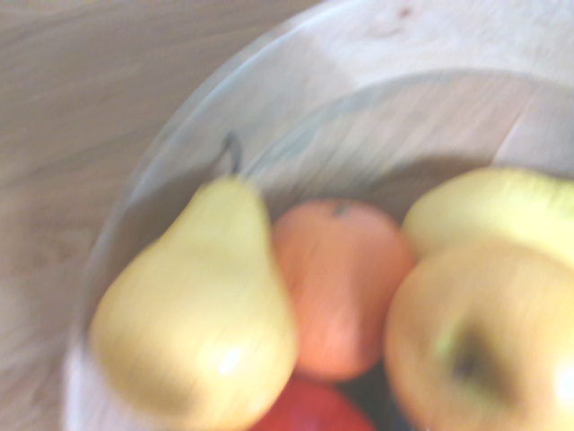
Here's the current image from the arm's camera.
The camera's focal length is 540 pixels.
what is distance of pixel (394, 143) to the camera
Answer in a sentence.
The depth is 28.8 centimetres.
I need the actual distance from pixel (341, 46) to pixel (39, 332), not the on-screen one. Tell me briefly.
Just about 23.1 centimetres.
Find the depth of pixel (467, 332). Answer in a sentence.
I'd say 18.6 centimetres.
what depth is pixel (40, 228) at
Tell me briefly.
Roughly 31.4 centimetres.
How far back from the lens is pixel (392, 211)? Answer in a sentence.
It's about 29.4 centimetres away.
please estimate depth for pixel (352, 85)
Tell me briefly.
About 28.0 centimetres from the camera.
